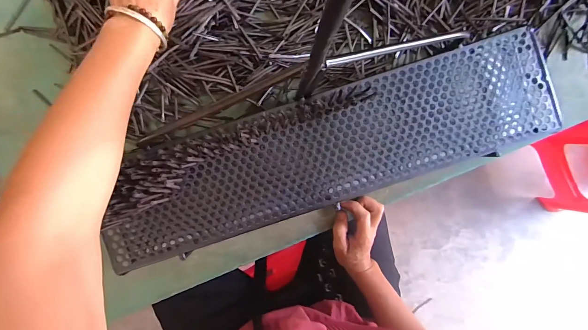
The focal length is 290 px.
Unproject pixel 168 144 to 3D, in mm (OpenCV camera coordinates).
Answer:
(-164, -27, 380)

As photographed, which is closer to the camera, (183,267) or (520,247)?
(183,267)

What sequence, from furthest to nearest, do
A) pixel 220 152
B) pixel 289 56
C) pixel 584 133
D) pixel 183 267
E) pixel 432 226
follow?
pixel 432 226 > pixel 584 133 > pixel 183 267 > pixel 289 56 > pixel 220 152

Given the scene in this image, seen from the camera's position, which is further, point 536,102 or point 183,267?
point 183,267

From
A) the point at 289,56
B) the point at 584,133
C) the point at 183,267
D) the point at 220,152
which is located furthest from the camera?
the point at 584,133

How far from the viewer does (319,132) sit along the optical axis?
1.230ft

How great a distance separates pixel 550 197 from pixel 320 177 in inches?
45.18

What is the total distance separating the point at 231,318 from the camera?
57.3 cm

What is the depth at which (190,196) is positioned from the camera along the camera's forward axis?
375 mm

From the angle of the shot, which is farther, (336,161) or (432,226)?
(432,226)

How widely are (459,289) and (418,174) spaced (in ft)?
3.366

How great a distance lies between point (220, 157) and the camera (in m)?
0.371

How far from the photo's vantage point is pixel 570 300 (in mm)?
1319

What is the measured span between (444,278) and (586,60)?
916mm

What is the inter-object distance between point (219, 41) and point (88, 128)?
0.226 m

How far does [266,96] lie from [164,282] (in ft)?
1.075

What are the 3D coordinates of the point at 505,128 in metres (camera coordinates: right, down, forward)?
(0.273, -0.048, 0.382)

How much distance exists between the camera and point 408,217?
1136 mm

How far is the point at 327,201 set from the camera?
37.6 cm

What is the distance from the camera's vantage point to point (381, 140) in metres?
0.376

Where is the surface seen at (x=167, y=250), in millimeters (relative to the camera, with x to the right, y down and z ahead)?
(-161, 108, 375)

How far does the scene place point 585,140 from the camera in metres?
0.863

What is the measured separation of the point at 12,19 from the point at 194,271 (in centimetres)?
46.6
